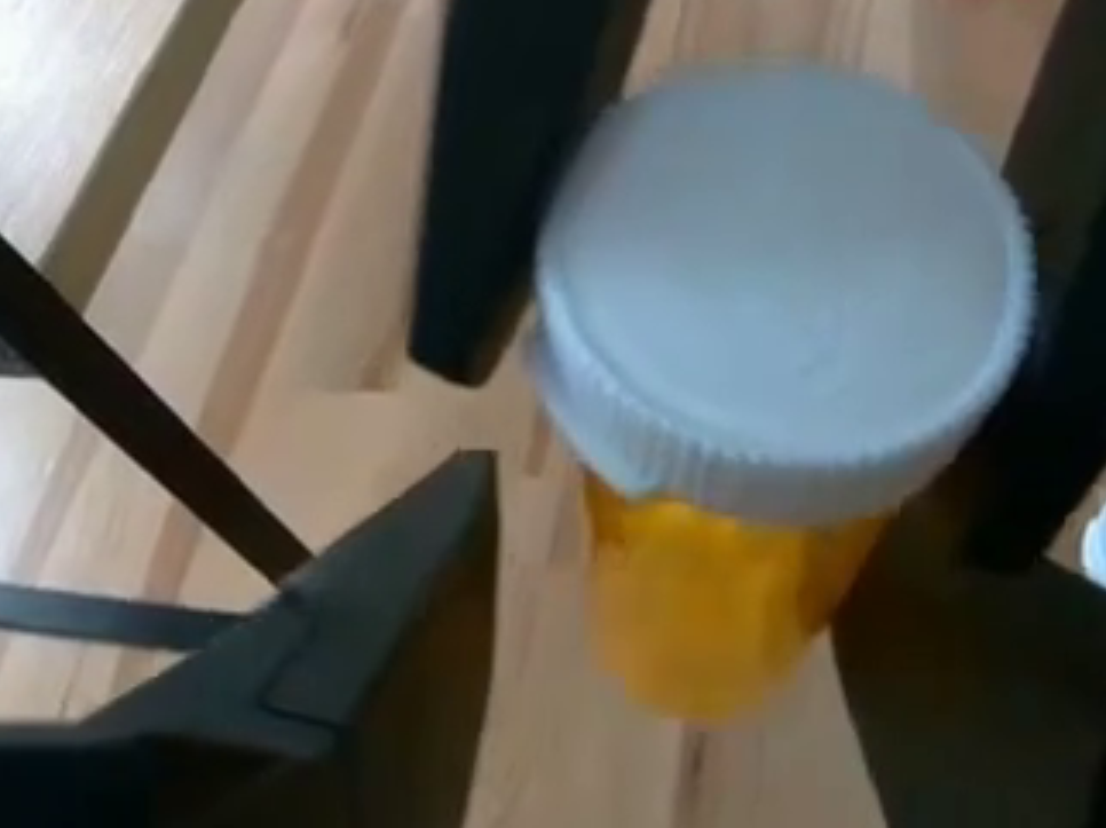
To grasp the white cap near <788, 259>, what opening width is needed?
Roughly 0.026 meters.

